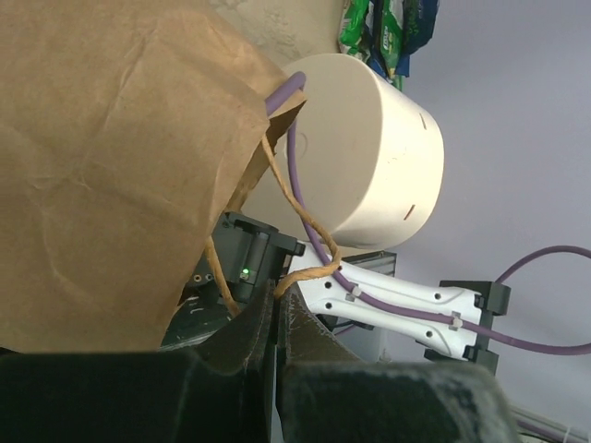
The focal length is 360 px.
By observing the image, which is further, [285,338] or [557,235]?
[557,235]

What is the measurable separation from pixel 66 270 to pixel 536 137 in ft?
2.817

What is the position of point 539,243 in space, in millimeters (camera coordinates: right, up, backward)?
(500, -39, -742)

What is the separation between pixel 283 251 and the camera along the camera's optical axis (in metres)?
0.315

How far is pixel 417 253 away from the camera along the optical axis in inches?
36.23

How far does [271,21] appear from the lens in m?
0.551

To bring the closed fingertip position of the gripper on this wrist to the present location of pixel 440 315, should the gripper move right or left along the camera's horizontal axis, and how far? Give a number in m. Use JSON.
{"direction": "right", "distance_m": 0.133}

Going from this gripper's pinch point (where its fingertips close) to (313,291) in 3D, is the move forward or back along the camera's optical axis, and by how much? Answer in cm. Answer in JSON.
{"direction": "forward", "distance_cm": 16.7}

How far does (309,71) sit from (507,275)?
639mm

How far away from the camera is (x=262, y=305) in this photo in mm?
109

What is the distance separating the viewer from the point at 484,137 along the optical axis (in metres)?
0.808

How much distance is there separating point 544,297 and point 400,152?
0.580 meters

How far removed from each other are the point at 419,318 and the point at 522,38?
744mm

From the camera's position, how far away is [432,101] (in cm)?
87.9

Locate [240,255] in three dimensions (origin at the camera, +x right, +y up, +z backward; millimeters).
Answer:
(-50, -26, -301)

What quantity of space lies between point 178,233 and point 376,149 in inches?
9.52

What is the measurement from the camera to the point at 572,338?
707 mm

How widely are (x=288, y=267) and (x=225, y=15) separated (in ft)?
1.245

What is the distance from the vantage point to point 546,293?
2.414ft

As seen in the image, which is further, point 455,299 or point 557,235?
point 557,235

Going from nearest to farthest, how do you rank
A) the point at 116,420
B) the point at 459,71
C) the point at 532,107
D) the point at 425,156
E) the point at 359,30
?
the point at 116,420 < the point at 425,156 < the point at 359,30 < the point at 532,107 < the point at 459,71

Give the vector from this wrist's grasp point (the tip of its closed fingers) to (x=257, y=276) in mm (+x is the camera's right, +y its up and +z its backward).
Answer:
(-28, -19, -157)

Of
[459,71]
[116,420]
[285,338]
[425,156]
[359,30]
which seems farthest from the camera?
[459,71]

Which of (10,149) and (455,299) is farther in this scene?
(455,299)

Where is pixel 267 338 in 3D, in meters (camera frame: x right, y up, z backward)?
(-0.008, -0.028, -0.087)

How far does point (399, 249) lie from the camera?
95.2cm

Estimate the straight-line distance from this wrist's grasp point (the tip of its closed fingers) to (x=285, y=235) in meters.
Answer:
0.168
